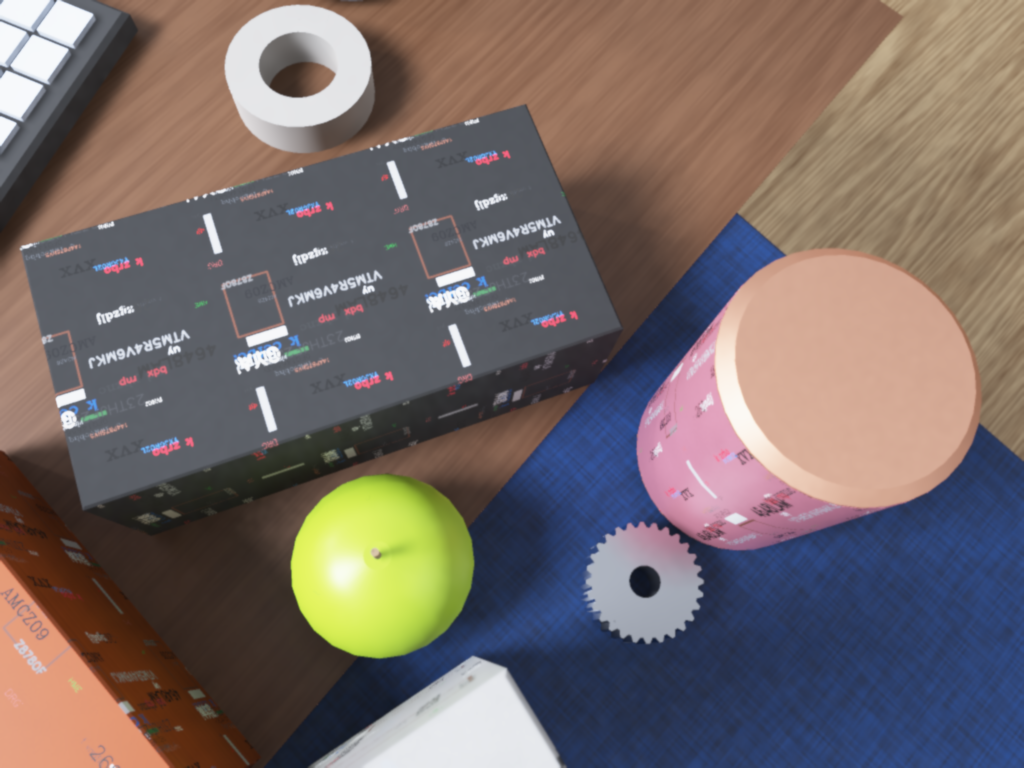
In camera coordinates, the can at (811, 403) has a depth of 225 mm.
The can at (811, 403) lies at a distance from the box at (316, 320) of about 151 mm.
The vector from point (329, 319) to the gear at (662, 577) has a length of 145 mm.
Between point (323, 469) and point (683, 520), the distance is 131 mm.
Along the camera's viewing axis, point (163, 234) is 277 mm out.
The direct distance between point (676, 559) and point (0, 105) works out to 313 mm.
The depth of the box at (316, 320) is 272 mm.
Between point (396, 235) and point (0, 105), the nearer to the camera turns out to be point (396, 235).
